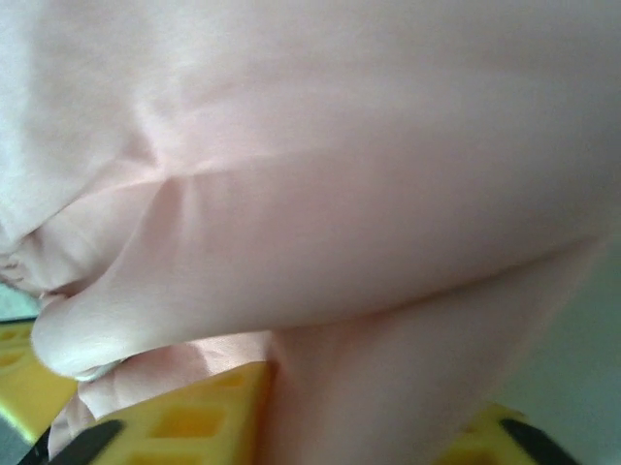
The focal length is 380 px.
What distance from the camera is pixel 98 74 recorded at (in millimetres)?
104

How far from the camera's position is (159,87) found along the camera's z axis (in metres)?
0.097

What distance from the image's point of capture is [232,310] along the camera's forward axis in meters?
0.088

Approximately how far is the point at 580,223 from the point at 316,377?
57mm

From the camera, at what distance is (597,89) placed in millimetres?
60

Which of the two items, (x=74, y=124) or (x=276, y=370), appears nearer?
(x=276, y=370)

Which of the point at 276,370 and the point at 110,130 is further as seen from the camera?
the point at 110,130

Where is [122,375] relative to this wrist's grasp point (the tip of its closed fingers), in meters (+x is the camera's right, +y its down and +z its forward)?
(-0.069, 0.015, 0.043)

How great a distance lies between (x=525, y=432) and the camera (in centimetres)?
6.0

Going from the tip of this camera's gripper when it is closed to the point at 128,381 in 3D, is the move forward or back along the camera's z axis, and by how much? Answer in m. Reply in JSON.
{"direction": "forward", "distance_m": 0.041}

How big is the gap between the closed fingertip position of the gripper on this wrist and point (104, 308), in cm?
6.1

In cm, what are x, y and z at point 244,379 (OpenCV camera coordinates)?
(-1.4, 3.0, 8.0)

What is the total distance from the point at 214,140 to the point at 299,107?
25 millimetres

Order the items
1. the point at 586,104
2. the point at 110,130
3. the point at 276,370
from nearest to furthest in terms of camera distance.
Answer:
the point at 586,104, the point at 276,370, the point at 110,130

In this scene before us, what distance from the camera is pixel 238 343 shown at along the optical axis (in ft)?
0.341

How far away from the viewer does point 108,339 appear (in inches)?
4.17

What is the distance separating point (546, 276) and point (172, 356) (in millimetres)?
108

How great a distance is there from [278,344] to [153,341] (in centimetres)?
3.6

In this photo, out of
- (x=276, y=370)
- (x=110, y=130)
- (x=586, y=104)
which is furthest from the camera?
(x=110, y=130)

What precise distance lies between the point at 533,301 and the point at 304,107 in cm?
6.1

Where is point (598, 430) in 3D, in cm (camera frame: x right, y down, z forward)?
(5.6, 3.8, 7.3)

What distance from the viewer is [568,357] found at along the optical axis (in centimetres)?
7.2

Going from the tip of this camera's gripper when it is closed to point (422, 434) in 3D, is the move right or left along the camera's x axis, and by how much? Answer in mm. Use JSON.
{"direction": "right", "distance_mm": 17}

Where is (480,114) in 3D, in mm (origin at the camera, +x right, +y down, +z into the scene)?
(31, -22, 68)

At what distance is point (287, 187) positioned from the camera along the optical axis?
3.39 inches

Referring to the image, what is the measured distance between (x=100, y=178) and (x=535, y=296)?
0.122m

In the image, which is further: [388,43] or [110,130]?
[110,130]
